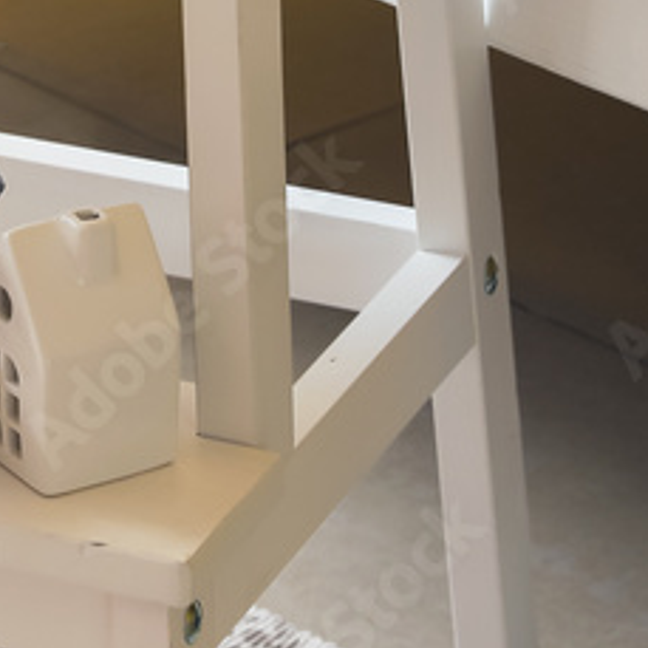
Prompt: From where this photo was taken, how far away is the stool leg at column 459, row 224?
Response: 1.75 m

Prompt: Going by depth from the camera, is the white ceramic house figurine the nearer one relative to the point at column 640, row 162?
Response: Yes

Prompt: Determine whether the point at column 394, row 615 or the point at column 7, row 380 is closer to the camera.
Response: The point at column 7, row 380

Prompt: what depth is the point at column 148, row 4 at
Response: 2.53 m

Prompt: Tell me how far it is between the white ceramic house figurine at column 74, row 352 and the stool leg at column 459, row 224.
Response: 0.28 m

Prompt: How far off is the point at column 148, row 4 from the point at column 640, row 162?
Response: 0.35 m

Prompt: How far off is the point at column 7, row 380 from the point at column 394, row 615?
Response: 0.43 m

